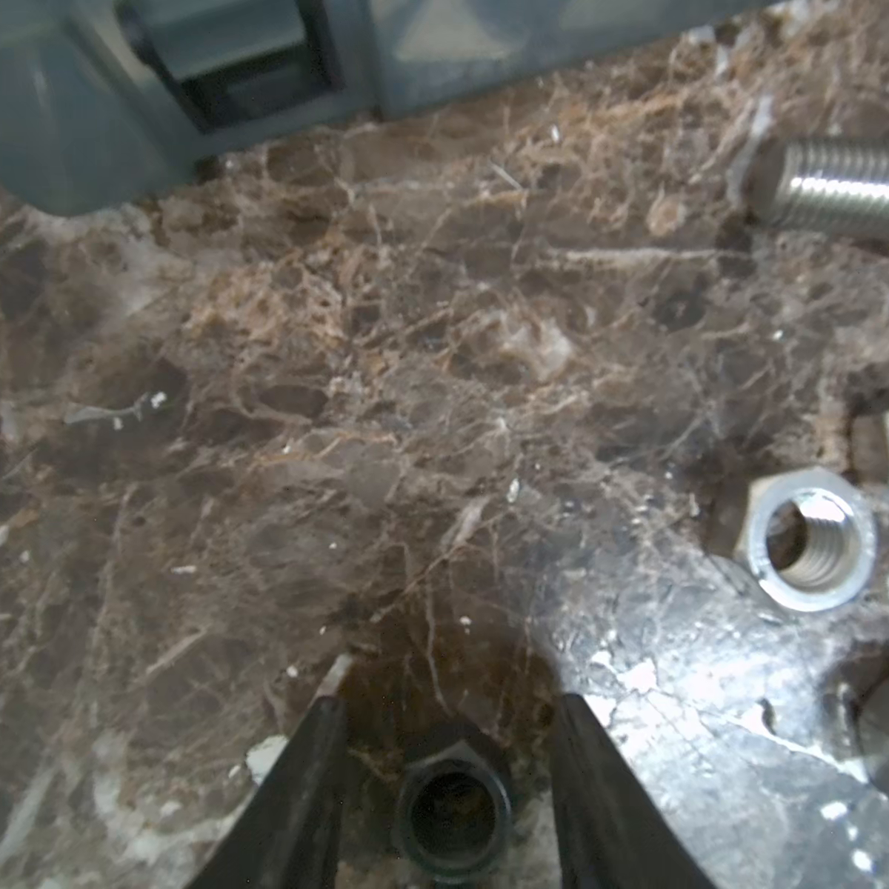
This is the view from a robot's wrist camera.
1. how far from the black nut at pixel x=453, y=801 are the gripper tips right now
Roughly 1.5 cm.
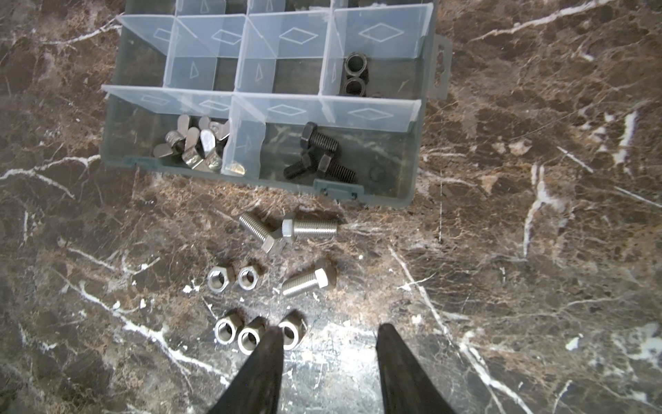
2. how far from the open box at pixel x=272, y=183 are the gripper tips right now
Roughly 12.1 cm.
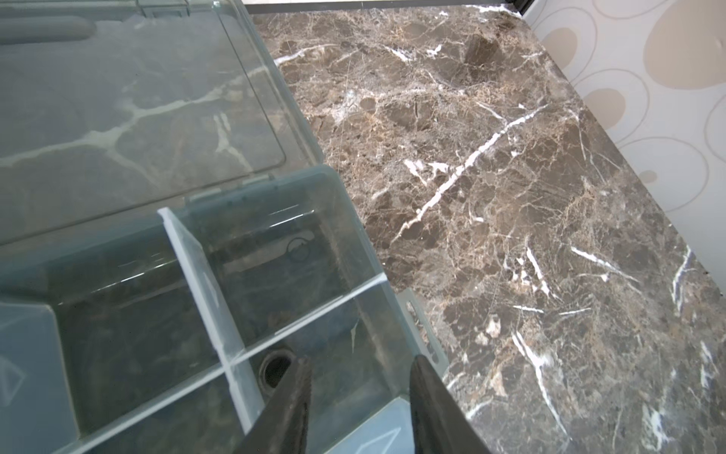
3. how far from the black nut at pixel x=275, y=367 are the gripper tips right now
Roughly 6.6 cm.
